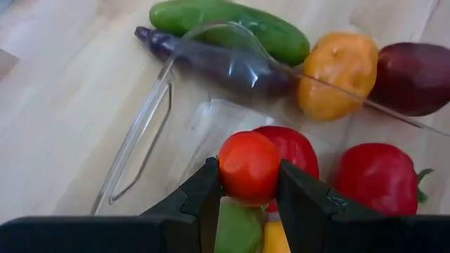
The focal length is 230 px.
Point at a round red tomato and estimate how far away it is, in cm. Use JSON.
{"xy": [249, 154], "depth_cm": 9.5}
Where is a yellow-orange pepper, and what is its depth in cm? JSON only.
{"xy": [341, 60], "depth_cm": 19.6}
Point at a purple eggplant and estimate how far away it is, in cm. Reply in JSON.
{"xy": [244, 70], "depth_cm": 21.3}
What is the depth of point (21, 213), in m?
0.199
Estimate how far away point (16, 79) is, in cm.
22.0
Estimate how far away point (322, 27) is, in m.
0.267
